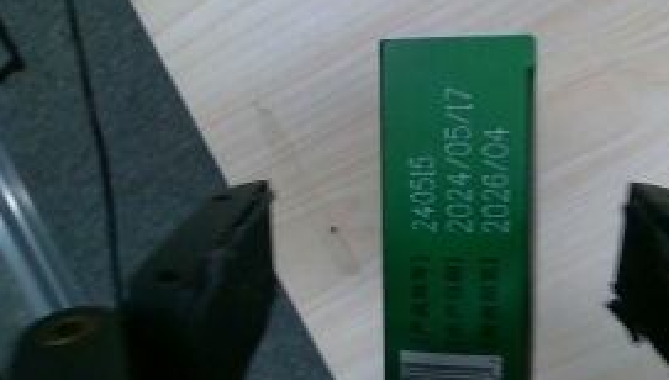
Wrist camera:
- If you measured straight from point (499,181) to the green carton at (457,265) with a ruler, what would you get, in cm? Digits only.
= 1.8
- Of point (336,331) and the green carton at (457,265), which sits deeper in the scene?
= point (336,331)
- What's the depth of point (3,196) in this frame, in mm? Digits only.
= 1043
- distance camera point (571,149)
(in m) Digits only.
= 0.221
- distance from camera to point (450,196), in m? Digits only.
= 0.098
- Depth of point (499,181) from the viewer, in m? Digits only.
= 0.095
